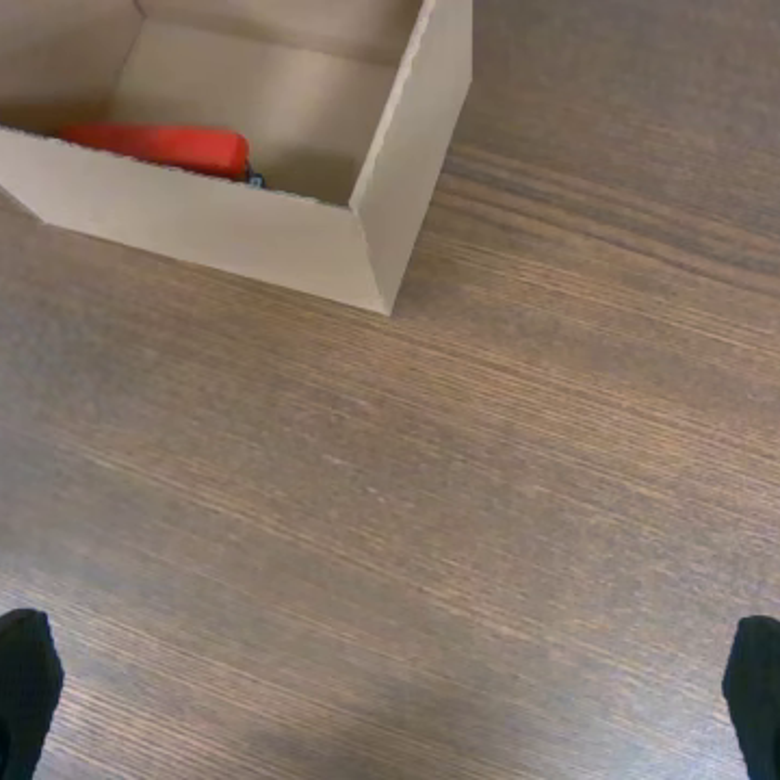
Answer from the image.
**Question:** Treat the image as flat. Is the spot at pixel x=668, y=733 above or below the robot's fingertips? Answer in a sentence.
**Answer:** In the image, the spot at pixel x=668, y=733 is below the robot's fingertips.

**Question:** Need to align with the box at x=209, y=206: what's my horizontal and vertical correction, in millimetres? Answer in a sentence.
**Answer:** Aligning the claw with the box at x=209, y=206 in the end effector's frame takes 74 mm left and 21 mm up.

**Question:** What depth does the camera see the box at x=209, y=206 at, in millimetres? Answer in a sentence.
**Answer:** The box at x=209, y=206 is at a depth of 275 mm.

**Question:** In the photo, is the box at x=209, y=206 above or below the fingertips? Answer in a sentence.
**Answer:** In the photo, the box at x=209, y=206 is above the fingertips.

